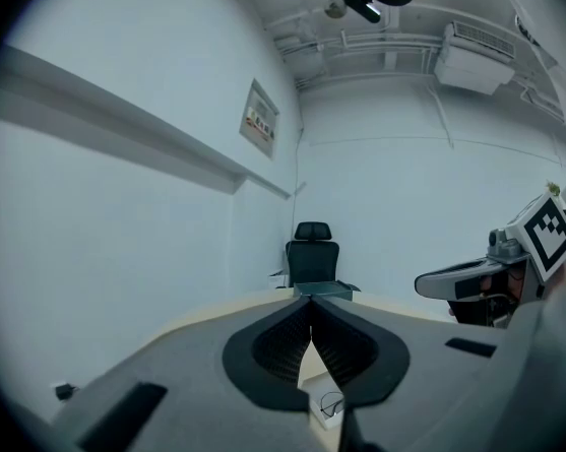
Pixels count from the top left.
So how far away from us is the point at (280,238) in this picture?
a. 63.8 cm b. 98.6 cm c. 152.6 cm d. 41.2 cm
c. 152.6 cm
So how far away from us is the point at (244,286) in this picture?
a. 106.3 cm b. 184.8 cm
a. 106.3 cm
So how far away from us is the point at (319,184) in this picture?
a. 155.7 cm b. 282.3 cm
a. 155.7 cm
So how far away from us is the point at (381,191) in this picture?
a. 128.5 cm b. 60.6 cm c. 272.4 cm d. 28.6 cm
a. 128.5 cm
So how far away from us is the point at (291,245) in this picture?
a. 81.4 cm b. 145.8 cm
b. 145.8 cm
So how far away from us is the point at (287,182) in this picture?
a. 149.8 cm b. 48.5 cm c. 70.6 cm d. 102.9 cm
a. 149.8 cm
